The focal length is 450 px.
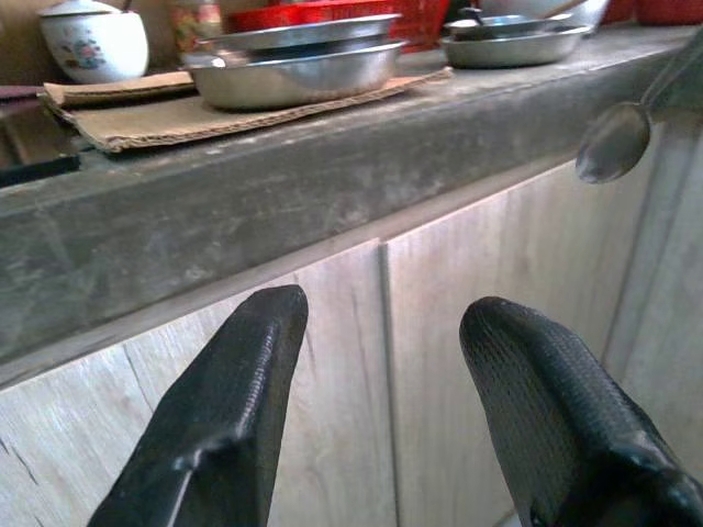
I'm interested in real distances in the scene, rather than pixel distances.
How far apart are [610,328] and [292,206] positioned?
69.6 centimetres

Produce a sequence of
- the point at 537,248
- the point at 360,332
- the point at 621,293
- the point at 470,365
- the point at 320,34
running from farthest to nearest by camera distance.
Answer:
the point at 621,293
the point at 537,248
the point at 360,332
the point at 320,34
the point at 470,365

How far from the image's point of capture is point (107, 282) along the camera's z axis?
0.24 meters

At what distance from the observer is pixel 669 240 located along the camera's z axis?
2.191 ft

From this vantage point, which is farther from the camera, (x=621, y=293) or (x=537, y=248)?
(x=621, y=293)

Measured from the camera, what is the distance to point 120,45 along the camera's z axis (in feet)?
1.88

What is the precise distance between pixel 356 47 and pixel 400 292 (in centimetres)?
19.6

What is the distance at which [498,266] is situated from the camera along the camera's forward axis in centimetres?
46.6

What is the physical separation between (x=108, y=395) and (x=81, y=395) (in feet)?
0.05

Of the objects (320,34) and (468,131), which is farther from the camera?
(468,131)

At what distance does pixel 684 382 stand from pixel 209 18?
945 mm

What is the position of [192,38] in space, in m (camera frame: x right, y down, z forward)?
(-0.238, -0.331, 0.652)

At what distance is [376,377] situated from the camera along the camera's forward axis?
420 mm

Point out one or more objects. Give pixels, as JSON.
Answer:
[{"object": "spoon", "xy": [615, 141]}]

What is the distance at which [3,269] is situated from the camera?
0.21 metres

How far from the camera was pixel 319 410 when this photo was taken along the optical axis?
1.281ft

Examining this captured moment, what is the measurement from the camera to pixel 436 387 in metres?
0.49

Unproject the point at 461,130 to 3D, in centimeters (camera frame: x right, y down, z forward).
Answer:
(8.5, -10.8, 35.8)
